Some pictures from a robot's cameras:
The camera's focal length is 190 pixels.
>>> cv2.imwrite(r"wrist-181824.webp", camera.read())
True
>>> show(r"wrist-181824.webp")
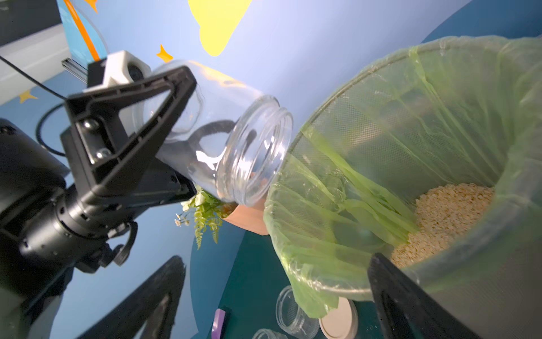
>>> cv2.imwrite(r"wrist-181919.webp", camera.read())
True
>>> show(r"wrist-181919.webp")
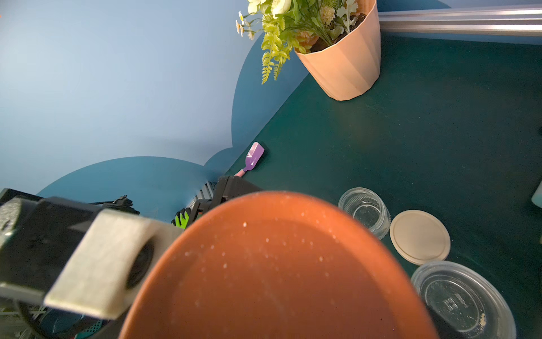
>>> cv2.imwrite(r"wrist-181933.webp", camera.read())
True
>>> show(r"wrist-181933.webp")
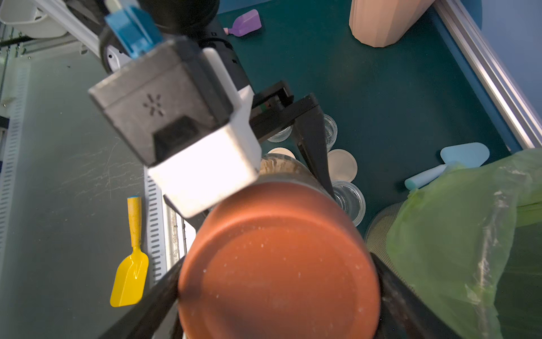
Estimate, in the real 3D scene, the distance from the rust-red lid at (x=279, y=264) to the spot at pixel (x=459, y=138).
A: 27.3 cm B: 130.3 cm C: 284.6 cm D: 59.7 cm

D

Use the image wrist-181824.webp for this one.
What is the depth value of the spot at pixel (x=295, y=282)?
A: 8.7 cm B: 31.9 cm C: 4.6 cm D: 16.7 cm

D

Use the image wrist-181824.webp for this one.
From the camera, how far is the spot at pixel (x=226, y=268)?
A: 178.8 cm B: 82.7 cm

B

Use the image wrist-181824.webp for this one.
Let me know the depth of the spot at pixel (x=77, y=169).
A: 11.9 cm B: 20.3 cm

A

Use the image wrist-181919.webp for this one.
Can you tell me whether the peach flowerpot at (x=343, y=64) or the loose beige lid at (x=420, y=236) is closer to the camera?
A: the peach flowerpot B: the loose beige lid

B

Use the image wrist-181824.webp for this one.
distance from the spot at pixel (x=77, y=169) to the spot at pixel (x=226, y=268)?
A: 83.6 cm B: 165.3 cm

A

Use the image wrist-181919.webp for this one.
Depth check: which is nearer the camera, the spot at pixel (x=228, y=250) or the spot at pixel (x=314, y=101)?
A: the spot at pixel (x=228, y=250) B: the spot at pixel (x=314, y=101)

A

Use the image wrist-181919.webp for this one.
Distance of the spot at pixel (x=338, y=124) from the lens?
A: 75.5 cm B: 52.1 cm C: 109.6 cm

B

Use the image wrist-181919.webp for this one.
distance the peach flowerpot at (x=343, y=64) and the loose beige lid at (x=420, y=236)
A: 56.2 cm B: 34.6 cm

B

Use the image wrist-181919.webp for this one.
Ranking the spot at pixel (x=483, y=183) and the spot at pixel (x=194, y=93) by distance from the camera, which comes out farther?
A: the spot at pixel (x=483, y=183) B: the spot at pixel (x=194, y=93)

B

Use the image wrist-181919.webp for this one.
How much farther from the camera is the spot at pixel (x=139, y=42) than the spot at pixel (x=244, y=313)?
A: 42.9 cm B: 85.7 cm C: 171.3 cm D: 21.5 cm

A

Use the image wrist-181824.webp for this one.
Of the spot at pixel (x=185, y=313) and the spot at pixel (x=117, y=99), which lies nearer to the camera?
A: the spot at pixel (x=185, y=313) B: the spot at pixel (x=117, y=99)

B

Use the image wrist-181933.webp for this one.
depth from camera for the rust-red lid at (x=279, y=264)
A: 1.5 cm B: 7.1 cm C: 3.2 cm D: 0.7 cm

B

